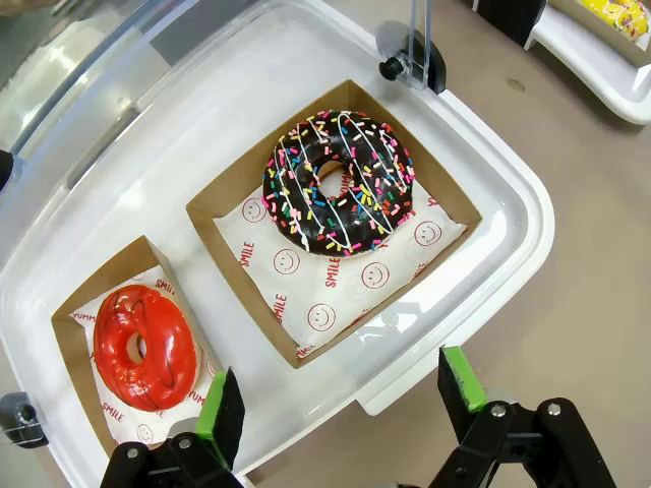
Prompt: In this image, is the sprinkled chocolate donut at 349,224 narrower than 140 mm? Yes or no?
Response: Yes

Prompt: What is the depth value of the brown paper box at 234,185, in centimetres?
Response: Approximately 24.2 cm

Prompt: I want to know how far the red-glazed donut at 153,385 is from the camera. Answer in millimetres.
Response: Approximately 213 mm

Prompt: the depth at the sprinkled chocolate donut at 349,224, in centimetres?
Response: Approximately 21.0 cm

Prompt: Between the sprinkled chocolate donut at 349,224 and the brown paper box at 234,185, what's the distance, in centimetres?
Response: Approximately 8.7 cm

